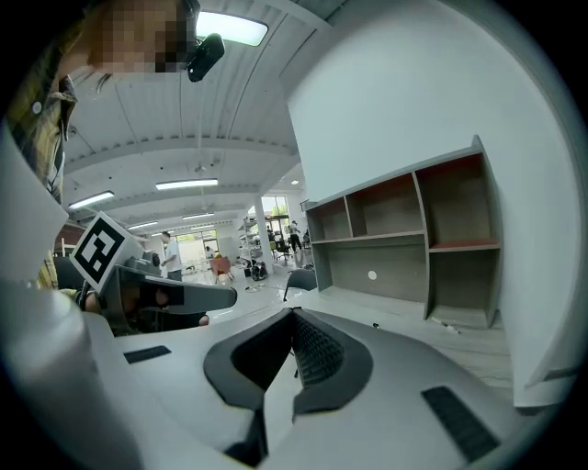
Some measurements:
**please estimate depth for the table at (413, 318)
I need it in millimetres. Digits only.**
404

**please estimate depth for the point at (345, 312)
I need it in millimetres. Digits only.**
595

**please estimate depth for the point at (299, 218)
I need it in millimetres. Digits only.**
4575

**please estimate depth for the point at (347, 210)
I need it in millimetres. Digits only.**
618

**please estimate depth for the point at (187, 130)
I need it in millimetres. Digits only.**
1403

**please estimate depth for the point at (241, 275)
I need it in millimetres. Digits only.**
4522

